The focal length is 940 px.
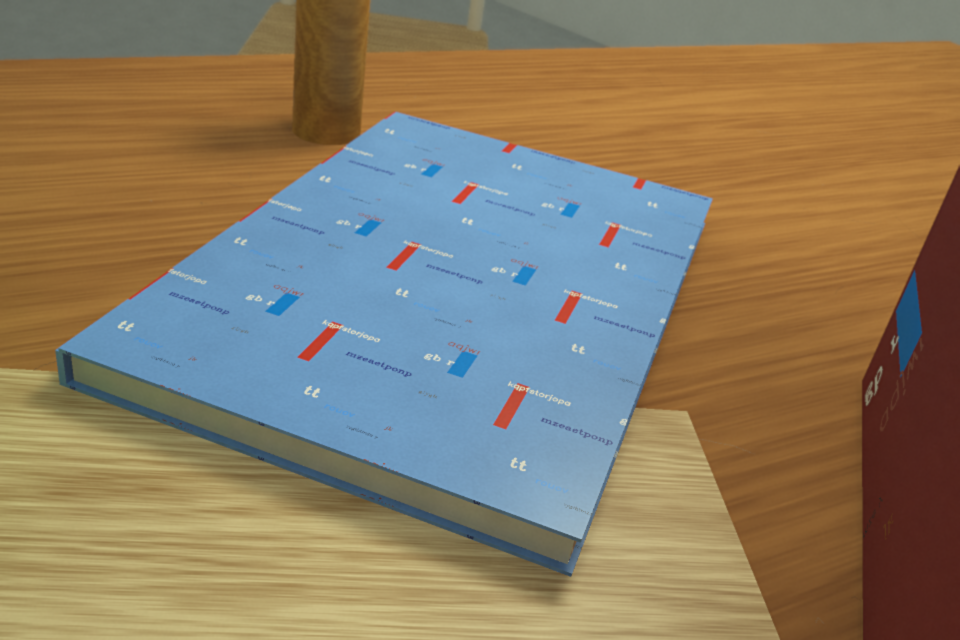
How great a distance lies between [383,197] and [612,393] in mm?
112

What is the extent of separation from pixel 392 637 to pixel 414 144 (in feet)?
0.678

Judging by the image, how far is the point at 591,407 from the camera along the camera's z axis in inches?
8.82

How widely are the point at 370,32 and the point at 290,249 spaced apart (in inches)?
64.65

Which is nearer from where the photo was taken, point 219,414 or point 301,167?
point 219,414

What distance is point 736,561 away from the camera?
20.4 cm

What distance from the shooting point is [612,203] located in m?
0.322

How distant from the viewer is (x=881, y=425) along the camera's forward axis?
0.753 ft

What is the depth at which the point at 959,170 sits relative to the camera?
23.1 cm

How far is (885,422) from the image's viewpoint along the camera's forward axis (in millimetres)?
226

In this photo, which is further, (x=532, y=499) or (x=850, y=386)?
(x=850, y=386)

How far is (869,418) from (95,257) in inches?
8.58

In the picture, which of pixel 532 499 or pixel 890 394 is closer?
pixel 532 499

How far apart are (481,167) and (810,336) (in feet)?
0.410

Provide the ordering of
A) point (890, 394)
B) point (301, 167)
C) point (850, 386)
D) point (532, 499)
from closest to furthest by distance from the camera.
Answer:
1. point (532, 499)
2. point (890, 394)
3. point (850, 386)
4. point (301, 167)

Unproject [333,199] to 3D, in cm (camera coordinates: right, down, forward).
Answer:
(-4.6, -3.8, 29.6)

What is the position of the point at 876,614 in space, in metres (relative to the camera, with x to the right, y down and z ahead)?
(0.078, 0.058, 0.185)

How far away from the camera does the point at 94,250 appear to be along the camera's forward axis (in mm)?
273

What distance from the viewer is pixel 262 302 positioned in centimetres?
24.2

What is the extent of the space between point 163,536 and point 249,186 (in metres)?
0.160

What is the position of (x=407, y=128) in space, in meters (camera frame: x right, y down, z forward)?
(-0.027, -0.072, 0.353)

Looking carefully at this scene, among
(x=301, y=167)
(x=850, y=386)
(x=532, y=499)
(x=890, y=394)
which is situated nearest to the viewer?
(x=532, y=499)

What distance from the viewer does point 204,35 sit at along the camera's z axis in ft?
10.021
